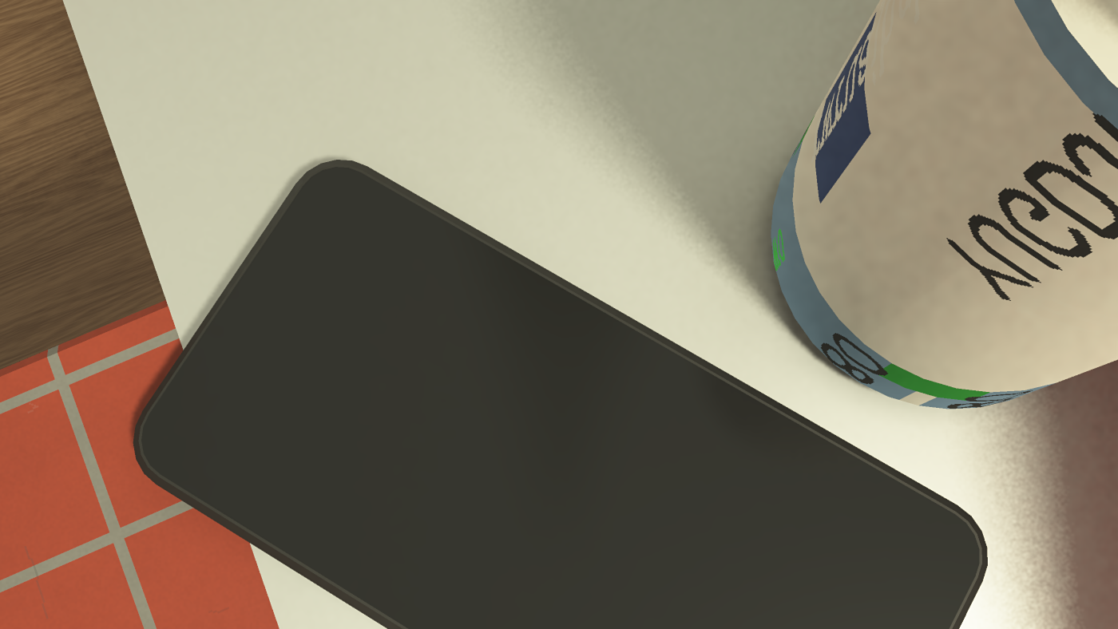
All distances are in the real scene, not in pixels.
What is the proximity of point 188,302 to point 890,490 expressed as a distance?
0.433 feet

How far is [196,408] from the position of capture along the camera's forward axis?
0.204 m

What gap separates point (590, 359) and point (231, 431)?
6.4 centimetres

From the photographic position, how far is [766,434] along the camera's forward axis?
0.203 m

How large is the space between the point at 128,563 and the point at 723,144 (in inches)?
5.30

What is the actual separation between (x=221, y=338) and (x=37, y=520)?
0.154ft

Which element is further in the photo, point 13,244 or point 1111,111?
point 13,244

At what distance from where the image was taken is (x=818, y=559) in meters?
0.199

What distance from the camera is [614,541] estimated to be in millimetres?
199

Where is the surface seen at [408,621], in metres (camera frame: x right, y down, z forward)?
(-0.026, 0.052, 0.196)

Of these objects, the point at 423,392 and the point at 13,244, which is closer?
the point at 423,392

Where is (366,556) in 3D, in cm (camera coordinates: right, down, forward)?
(-3.3, 4.2, 19.9)

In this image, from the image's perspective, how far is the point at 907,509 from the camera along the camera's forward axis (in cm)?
20.1

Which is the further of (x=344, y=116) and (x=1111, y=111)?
(x=344, y=116)

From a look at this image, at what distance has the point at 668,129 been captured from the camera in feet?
0.736

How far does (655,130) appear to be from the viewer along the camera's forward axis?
224 millimetres

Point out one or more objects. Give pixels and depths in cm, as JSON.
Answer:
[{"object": "phone", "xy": [521, 446], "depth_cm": 20.3}]

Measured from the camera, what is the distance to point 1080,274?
0.415 feet
